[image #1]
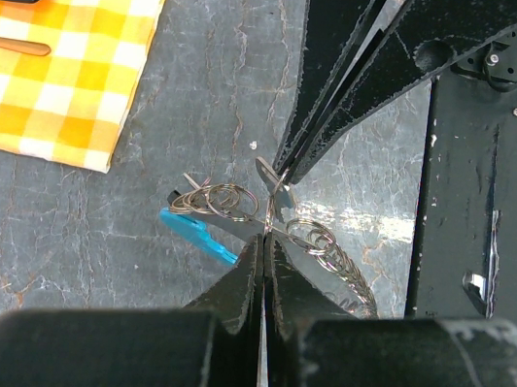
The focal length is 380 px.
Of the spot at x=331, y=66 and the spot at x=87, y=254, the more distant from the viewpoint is the spot at x=87, y=254.
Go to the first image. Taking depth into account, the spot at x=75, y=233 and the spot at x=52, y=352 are 293 mm apart.
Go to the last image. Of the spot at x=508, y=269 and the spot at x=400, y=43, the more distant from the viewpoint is the spot at x=508, y=269.
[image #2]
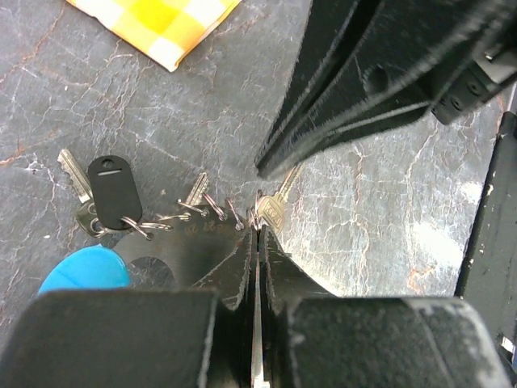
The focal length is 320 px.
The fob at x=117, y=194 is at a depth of 173 mm.
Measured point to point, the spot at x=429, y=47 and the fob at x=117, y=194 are 159 mm apart.
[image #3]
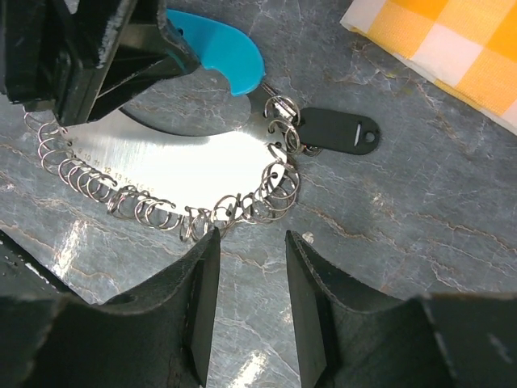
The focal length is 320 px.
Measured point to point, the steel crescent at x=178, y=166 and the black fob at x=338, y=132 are 104 mm apart.
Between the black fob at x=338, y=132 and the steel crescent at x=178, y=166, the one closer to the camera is the black fob.
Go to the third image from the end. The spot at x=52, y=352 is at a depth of 32 mm.
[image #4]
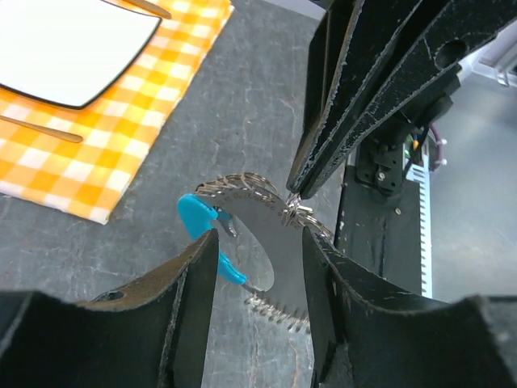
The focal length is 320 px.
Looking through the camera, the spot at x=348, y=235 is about 403 mm away.
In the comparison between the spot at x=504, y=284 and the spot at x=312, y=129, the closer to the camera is the spot at x=312, y=129.
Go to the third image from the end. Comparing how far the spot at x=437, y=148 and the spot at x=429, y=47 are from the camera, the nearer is the spot at x=429, y=47.
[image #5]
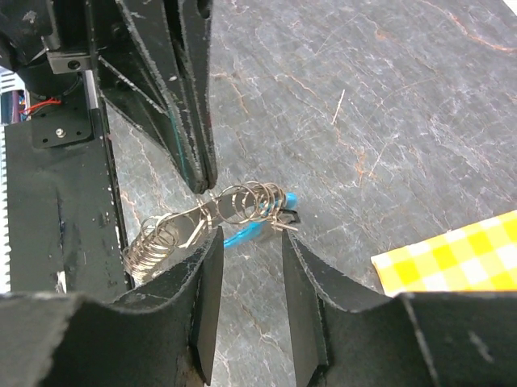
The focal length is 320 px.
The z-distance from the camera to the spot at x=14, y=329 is 31 mm.
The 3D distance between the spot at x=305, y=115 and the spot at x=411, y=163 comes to 155 mm.
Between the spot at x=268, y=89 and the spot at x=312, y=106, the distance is 68 mm.
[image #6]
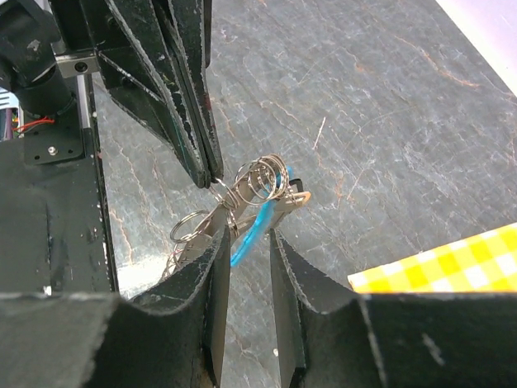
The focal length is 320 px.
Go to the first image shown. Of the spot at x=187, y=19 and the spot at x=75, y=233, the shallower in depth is the spot at x=75, y=233.
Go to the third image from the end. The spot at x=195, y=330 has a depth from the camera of 100 mm.
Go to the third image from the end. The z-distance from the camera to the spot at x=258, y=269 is 360 mm.
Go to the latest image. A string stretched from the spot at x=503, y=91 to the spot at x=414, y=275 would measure 417 mm.
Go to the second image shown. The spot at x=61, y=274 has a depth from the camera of 142 mm.
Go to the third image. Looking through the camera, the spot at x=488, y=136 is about 160 mm away.
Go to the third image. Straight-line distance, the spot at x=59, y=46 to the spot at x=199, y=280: 94 mm.
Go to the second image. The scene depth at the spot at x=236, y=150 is 208 mm.
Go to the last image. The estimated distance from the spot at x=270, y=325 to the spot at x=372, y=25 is 581 mm.
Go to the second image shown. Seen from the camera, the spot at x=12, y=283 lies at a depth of 153 mm.
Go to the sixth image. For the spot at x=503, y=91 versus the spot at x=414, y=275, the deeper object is the spot at x=503, y=91.
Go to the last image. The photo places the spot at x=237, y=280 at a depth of 376 mm.
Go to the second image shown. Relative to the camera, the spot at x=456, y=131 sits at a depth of 282 mm.
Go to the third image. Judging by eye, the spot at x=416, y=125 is 168 mm from the camera.
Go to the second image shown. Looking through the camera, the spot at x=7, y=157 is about 165 mm away.
